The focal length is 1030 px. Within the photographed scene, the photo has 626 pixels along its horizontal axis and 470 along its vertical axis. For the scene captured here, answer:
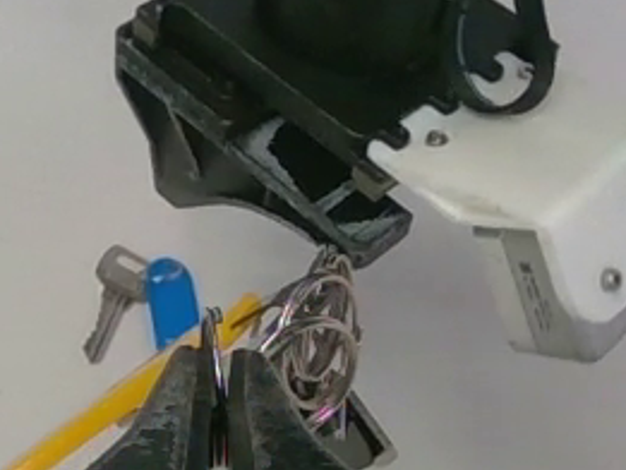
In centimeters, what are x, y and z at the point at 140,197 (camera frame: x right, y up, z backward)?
(-7.5, 1.6, -43.9)

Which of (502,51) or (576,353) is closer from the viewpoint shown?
(576,353)

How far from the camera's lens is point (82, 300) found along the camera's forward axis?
40.3 cm

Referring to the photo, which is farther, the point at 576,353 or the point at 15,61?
the point at 15,61

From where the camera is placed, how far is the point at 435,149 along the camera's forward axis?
259mm

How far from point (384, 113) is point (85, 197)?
197 mm

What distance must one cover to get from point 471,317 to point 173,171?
213 mm

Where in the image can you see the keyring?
(315, 332)

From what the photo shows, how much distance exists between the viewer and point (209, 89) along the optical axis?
286 mm

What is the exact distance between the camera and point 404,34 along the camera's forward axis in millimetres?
260

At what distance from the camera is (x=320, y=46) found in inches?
10.44

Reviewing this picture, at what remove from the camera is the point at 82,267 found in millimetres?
409

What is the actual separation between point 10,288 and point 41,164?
0.06 m

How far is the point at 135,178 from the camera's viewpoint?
17.39 inches

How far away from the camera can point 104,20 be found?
473mm

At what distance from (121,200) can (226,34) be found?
0.17m

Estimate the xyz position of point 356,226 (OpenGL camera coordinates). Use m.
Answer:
(0.010, 0.002, -0.271)
